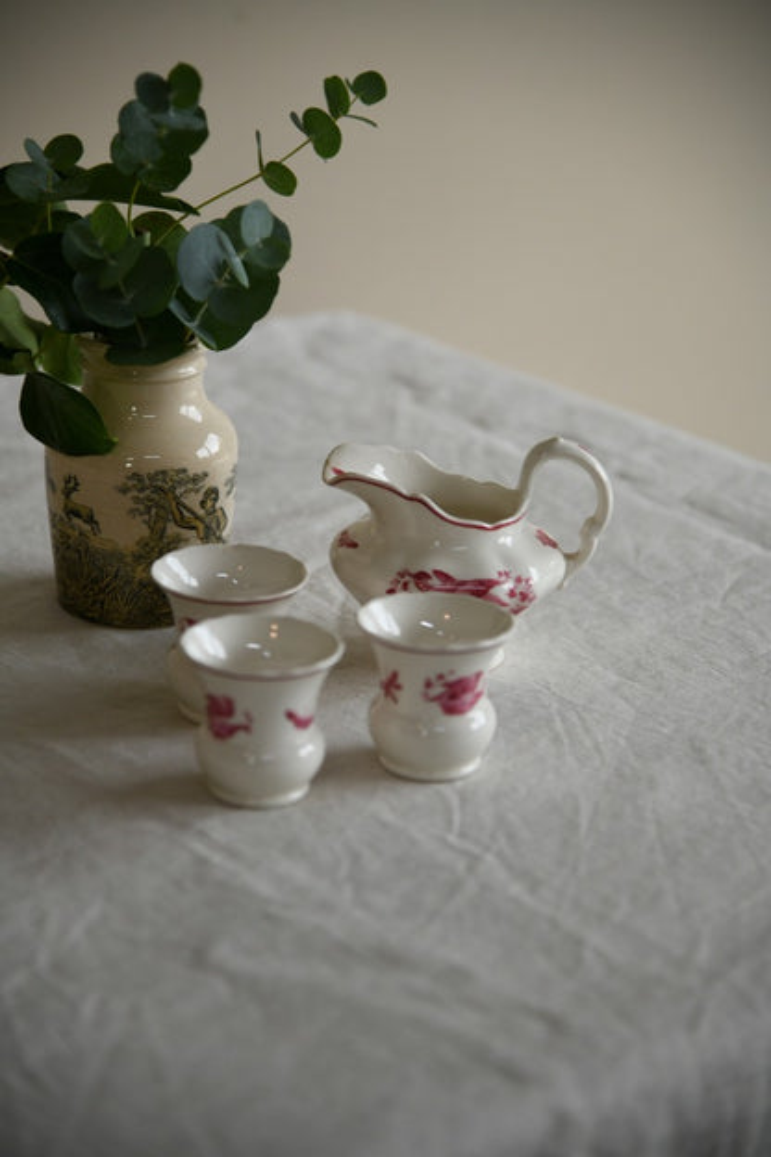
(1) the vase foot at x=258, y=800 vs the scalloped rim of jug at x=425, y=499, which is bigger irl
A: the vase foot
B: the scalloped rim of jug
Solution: B
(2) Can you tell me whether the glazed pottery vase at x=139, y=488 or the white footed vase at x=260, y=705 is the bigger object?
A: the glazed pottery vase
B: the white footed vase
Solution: A
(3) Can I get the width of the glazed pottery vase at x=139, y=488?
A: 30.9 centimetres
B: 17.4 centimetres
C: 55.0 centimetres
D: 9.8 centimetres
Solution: D
